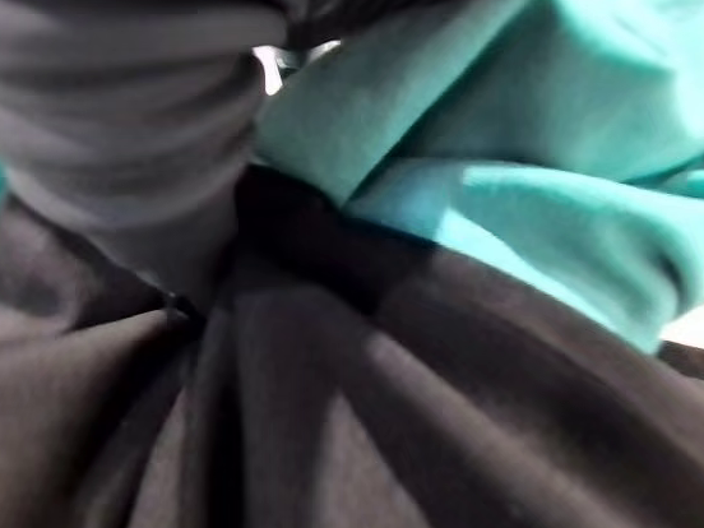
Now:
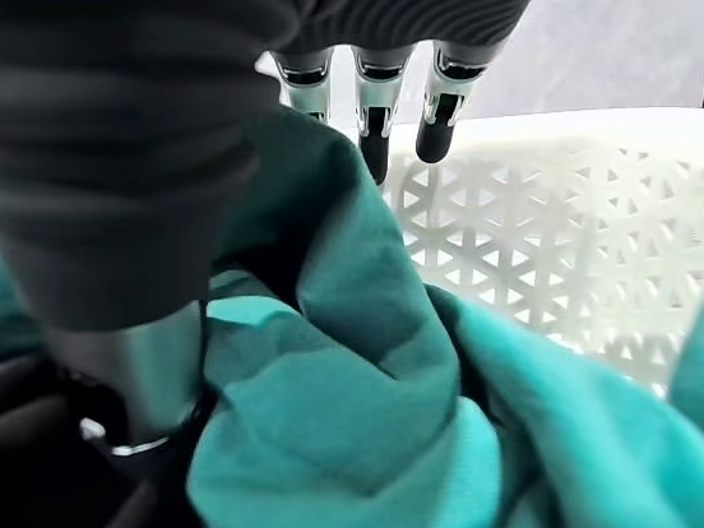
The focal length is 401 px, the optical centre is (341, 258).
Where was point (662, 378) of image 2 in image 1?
out of view
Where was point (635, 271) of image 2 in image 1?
out of view
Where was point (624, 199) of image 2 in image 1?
out of view
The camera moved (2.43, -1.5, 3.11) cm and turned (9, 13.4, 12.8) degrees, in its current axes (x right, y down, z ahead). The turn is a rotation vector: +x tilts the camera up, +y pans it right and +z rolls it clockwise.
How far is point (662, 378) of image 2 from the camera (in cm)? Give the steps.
Match in image 1: out of view, so can't triangulate
Estimated depth ~ 15.8 cm
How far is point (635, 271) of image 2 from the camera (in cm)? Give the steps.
Match in image 1: out of view, so can't triangulate
Estimated depth ~ 16.7 cm
